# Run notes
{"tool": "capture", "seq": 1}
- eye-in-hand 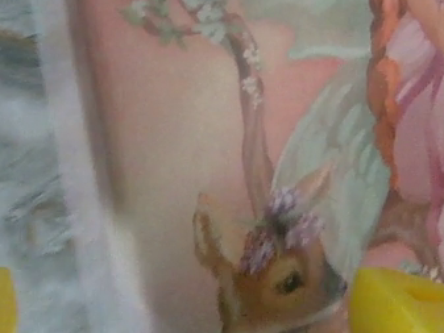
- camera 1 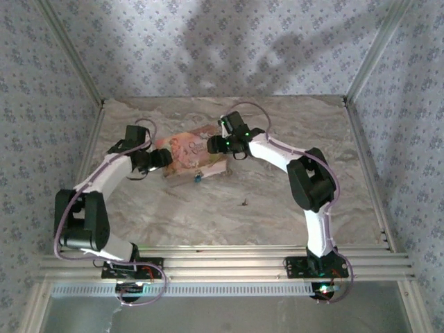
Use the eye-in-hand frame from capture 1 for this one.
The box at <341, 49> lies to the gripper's right.
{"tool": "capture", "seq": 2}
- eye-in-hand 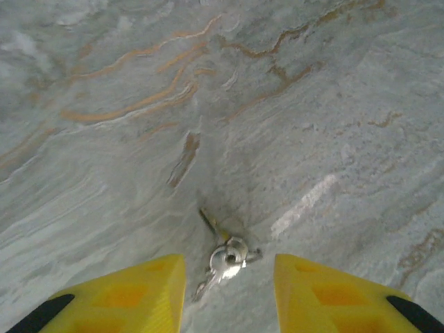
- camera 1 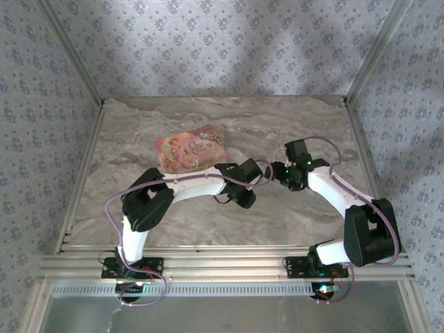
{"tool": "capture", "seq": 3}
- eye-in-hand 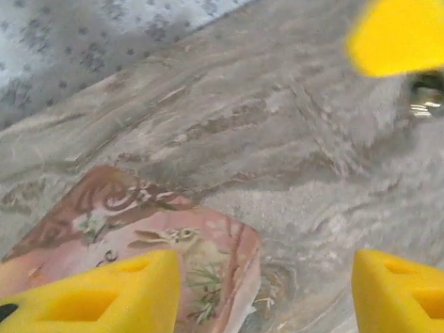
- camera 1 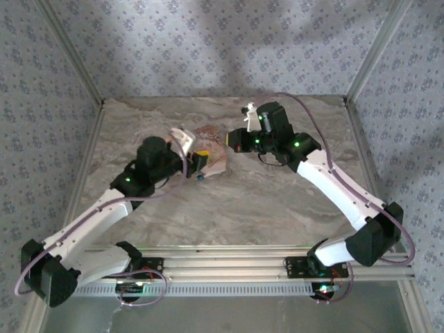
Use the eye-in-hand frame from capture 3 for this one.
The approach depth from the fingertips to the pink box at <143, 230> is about 166 millimeters.
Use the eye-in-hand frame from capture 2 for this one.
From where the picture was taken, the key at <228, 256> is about 120 millimeters away.
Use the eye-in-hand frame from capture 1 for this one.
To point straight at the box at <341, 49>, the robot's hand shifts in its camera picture up.
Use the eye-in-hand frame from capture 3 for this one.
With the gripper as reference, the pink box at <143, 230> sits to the left.
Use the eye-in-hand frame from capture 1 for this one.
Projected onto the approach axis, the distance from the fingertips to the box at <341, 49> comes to 24 millimeters.
